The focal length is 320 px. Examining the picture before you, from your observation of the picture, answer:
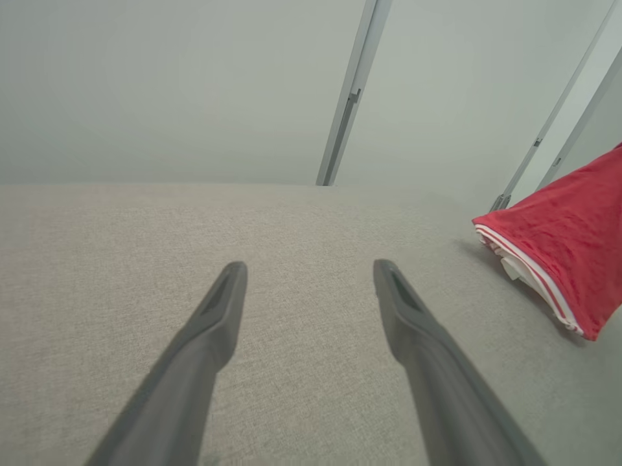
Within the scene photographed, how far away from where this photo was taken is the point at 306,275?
0.288 m

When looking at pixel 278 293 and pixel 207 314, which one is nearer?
pixel 207 314

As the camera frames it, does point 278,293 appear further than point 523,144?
No

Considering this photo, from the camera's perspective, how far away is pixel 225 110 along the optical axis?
2.207ft

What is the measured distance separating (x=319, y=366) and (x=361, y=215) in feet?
0.934

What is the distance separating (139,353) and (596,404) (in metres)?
0.386

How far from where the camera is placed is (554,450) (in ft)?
0.708

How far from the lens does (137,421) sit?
0.183ft

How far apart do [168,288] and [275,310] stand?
0.263 feet

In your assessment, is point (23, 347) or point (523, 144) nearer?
point (23, 347)

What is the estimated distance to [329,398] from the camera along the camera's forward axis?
192mm

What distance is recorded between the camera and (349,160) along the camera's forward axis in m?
0.904

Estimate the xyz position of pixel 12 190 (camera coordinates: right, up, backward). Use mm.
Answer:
(-291, 42, -305)

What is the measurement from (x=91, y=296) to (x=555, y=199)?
476 millimetres

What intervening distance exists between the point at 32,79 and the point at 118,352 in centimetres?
55.1

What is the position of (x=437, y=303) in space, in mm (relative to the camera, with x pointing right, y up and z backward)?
(127, -72, -313)

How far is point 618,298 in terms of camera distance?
12.67 inches

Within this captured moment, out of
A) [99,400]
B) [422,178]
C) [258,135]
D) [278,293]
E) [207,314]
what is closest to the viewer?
[207,314]

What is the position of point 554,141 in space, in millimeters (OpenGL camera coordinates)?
(912, 345, -1161)

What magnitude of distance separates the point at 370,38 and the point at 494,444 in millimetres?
845

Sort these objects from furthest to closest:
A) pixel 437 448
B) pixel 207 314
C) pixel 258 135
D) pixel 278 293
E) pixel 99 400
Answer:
pixel 258 135
pixel 278 293
pixel 99 400
pixel 207 314
pixel 437 448

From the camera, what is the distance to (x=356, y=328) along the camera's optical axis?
0.248 meters

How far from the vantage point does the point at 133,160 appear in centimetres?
63.3
